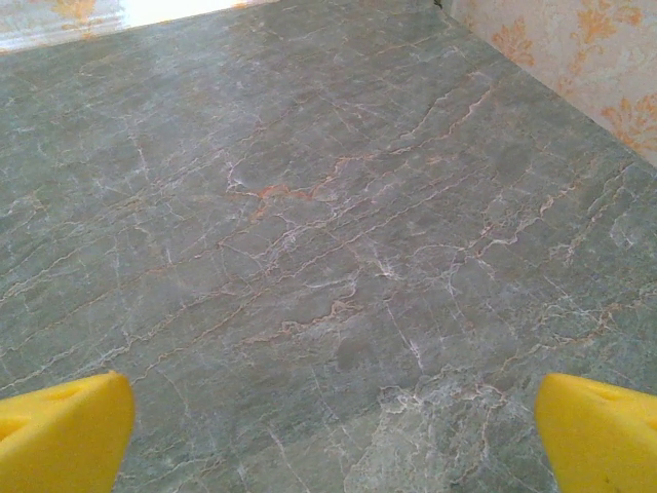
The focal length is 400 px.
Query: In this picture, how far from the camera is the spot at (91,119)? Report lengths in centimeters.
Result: 27.7 cm
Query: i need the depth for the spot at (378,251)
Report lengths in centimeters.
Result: 19.3 cm
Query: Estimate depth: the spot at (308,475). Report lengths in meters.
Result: 0.135 m
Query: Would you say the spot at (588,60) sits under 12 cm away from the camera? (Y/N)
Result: N
